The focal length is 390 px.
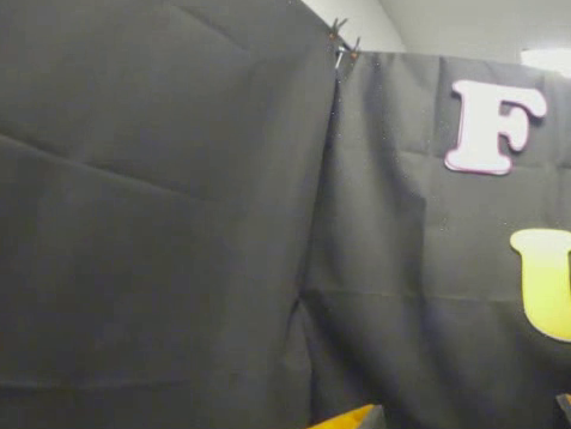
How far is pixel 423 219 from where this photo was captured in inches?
34.05

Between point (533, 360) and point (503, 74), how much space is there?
0.912 metres

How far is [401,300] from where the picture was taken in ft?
2.725

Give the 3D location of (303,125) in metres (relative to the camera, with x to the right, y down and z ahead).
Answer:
(0.037, -0.262, 0.994)

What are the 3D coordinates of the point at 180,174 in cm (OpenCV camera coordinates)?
(-21.0, -8.2, 72.0)

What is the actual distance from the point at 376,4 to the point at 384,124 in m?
1.809

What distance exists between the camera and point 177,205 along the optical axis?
71.1 cm

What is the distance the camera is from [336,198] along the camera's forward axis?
38.17 inches

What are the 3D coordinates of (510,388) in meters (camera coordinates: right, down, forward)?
(0.449, 0.451, 0.655)

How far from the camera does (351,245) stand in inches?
36.15

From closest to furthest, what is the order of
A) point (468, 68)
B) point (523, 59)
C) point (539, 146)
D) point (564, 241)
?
point (564, 241) < point (539, 146) < point (468, 68) < point (523, 59)

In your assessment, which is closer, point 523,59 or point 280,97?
point 280,97

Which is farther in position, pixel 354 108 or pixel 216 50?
pixel 354 108

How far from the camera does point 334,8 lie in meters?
1.799

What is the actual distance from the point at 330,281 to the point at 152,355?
48.0 centimetres

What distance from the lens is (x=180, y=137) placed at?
72.1cm

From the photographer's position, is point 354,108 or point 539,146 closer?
point 539,146

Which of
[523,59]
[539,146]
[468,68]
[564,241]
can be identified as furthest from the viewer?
[523,59]

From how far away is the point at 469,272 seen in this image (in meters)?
0.774

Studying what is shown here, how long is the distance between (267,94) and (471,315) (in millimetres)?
756

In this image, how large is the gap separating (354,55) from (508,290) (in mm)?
911

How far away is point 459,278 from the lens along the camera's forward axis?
783 millimetres

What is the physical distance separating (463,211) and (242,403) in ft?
2.354
